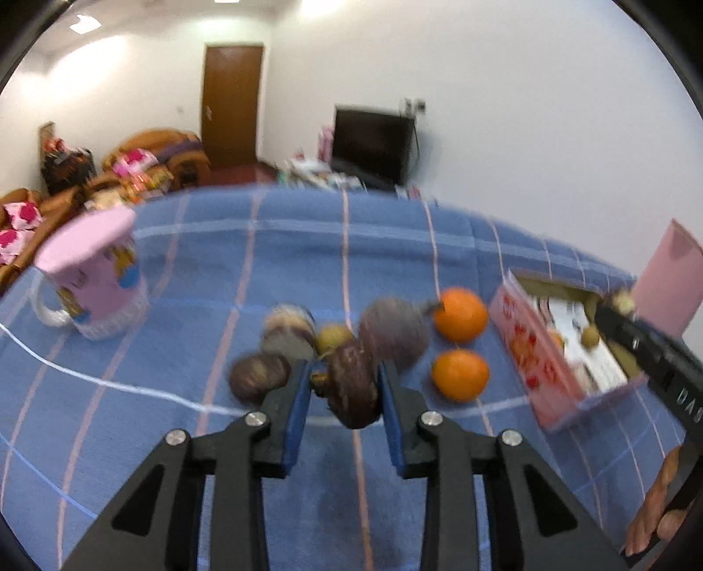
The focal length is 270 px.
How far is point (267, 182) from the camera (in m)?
3.038
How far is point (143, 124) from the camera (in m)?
2.296
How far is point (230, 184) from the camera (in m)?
2.926
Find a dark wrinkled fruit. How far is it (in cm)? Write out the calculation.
Position in the image: (350, 391)
Opposite edges: (325, 391), (374, 380)
Size in the image = √((374 - 325)² + (391 - 380)²) = 50 px
Actual size ≈ 2.0 cm
Depth = focal length × actual size / size in the image = 270 × 2.0 / 50 = 10.8 cm
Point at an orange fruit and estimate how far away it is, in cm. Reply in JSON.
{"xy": [460, 373], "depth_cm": 15.5}
